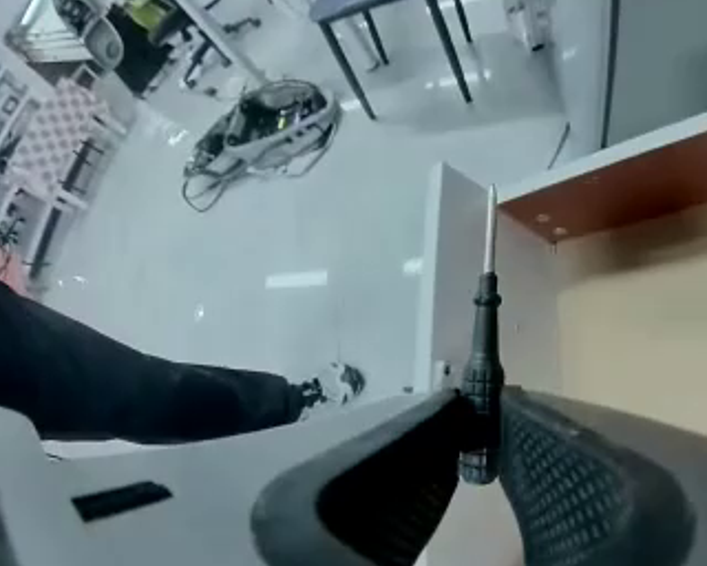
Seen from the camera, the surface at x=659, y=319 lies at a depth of 18.0 centimetres.
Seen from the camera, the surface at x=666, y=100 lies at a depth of 38.0 centimetres.
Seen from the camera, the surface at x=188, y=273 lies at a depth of 140.5 centimetres.
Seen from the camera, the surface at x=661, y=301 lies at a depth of 17.9 centimetres.
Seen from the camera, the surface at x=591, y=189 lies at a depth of 18.2 centimetres.
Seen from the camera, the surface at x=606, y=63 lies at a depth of 36.2 centimetres.
